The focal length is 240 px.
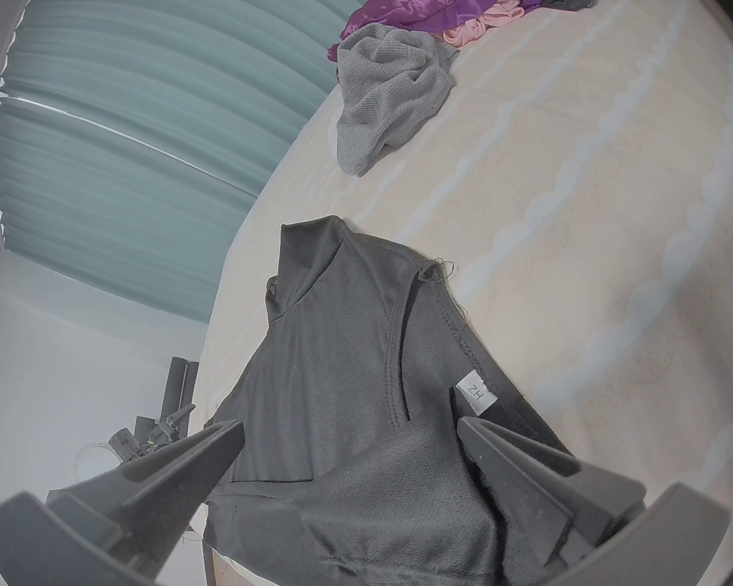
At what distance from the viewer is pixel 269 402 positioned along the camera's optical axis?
262mm

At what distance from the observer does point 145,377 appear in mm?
1567

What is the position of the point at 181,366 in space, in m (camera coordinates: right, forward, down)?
(-1.779, 1.811, 0.696)

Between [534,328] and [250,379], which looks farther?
[250,379]

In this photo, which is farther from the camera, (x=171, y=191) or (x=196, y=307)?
(x=196, y=307)

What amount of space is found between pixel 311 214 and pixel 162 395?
243.9 cm

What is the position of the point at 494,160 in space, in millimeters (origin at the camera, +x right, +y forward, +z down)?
(96, 153, -98)

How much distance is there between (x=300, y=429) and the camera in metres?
0.199

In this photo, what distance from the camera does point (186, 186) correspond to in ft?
4.144

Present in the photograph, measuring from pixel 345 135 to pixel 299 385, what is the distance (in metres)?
0.310

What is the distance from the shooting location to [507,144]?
147mm

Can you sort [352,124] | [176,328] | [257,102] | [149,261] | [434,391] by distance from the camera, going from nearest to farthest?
[434,391] → [352,124] → [257,102] → [149,261] → [176,328]

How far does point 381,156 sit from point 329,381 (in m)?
0.265

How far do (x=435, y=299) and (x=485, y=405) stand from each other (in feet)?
0.229

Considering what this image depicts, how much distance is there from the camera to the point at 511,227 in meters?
0.130

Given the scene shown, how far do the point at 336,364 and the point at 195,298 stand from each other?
96.74 inches

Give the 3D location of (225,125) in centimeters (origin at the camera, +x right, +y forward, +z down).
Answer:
(-79.7, 107.0, -99.9)

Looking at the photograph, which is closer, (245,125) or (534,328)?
(534,328)

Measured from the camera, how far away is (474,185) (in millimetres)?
160

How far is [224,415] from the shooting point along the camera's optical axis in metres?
0.373

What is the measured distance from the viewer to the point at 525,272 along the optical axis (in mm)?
117

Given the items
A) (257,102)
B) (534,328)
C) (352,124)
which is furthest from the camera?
(257,102)

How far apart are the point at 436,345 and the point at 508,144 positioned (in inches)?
6.15
